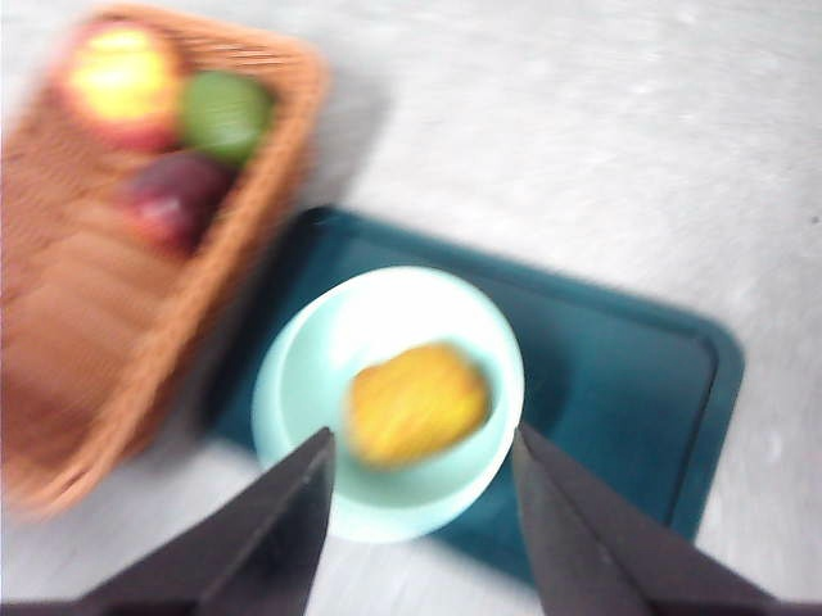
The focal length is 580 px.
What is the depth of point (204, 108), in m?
0.337
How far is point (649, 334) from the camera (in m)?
0.304
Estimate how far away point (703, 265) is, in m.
0.313
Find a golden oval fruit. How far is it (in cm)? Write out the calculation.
Location: (226, 117)
Edges: (205, 152), (243, 76)
Apparent size = √((243 - 205)² + (152 - 76)²) = 85 px
Real size ≈ 4.9 cm
Depth = focal length × real size / apparent size = 580 × 4.9 / 85 = 33.4 cm
